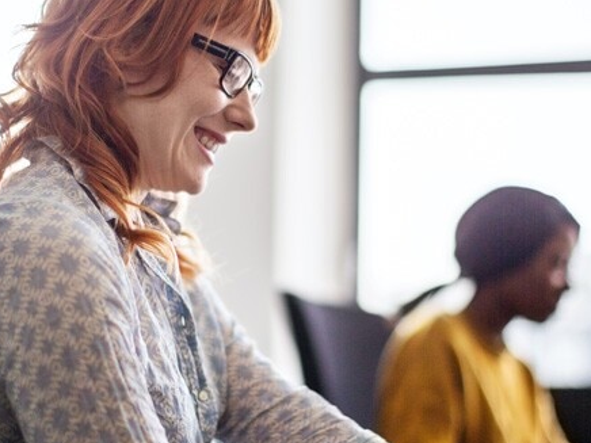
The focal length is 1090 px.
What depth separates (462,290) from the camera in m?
2.25

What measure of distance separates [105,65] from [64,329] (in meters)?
0.35

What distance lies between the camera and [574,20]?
3.18m

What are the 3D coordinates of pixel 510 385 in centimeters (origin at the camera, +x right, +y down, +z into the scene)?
(42, 32, 212)

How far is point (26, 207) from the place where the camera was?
845mm

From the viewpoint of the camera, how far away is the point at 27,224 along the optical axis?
822 millimetres

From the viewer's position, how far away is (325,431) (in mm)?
1133

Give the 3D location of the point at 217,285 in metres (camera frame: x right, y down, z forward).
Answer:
(-0.21, 0.17, 2.92)

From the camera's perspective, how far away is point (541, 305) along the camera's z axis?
6.89 ft

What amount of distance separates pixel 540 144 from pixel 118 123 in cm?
228

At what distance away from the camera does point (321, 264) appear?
10.3 ft

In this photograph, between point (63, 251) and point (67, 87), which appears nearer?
point (63, 251)

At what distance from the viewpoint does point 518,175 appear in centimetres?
314

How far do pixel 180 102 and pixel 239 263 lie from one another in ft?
5.93

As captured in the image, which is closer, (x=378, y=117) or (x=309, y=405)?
(x=309, y=405)

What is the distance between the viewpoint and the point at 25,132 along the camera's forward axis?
3.39ft

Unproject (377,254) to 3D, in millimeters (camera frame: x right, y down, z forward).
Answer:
(243, 97, 3256)

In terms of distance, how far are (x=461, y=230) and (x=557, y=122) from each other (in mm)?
1167

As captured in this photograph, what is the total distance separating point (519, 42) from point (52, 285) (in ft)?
8.63

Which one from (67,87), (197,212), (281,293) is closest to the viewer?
(67,87)

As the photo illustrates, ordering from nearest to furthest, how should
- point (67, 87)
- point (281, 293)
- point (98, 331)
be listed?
1. point (98, 331)
2. point (67, 87)
3. point (281, 293)

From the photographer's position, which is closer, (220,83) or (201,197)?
(220,83)

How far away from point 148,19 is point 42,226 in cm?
31
